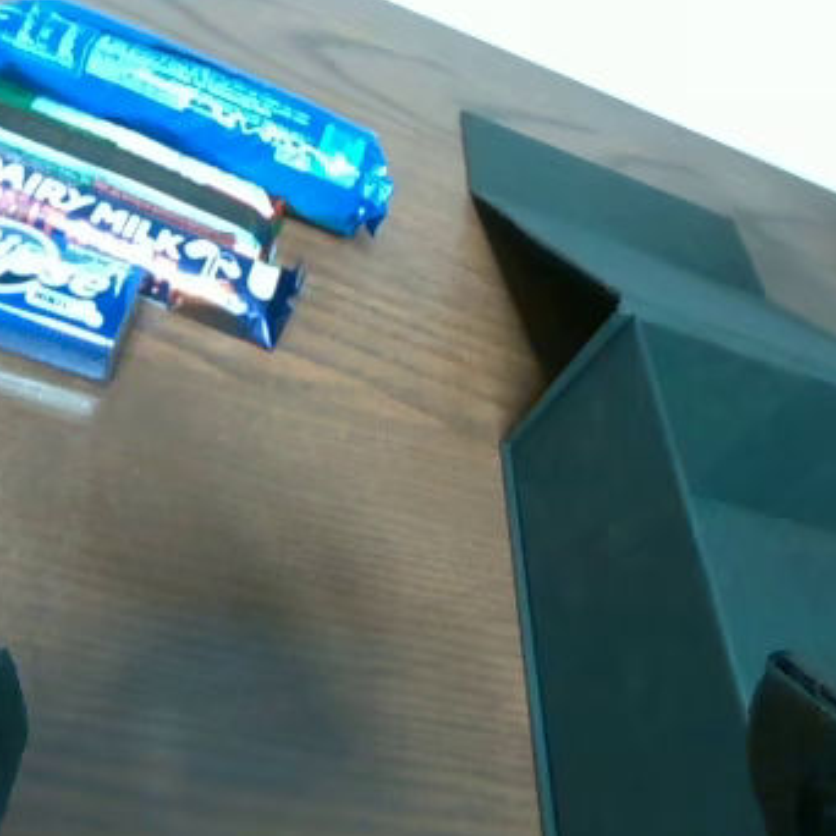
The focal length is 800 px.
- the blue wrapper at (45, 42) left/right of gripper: left
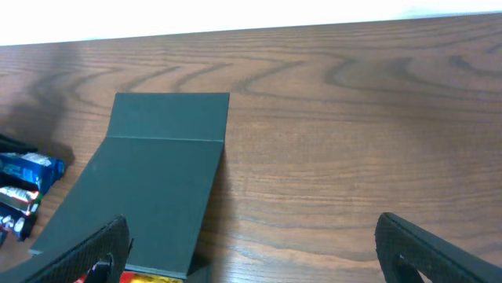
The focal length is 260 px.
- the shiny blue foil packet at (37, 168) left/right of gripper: left
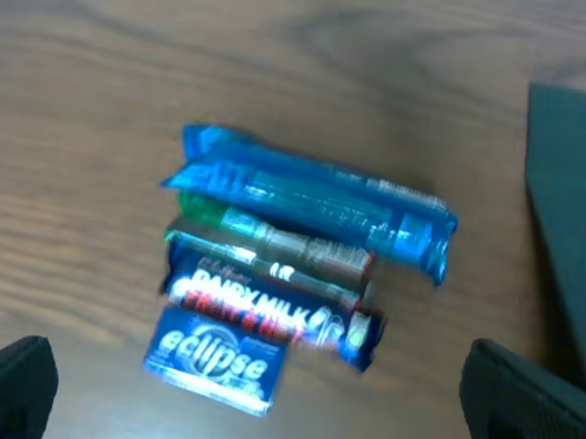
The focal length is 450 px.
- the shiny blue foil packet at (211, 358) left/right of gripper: left
